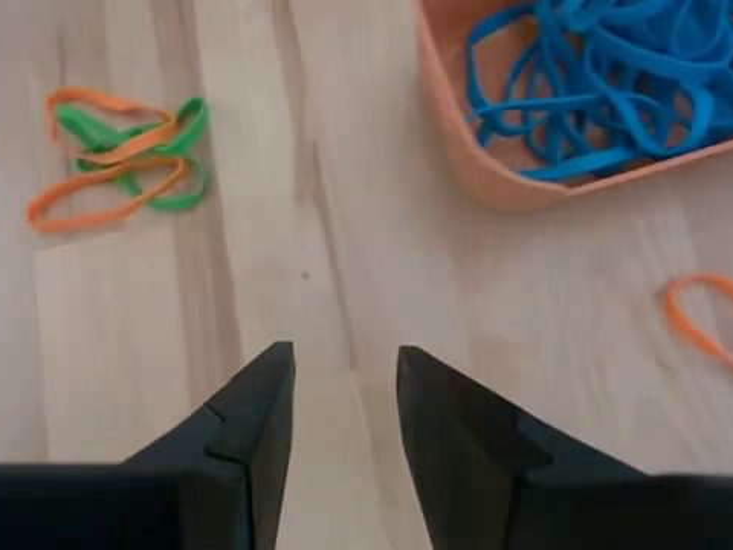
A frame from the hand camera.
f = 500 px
Ignoring the half of the frame that the part of the orange basket at [486, 161] is missing from, which half remains to look at, right or left? Return JSON.
=> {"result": "right"}
If the orange-and-green knot at [115, 153] were slid right in the camera's view with the gripper held still, would the two get closer? Return JSON.
=> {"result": "yes"}
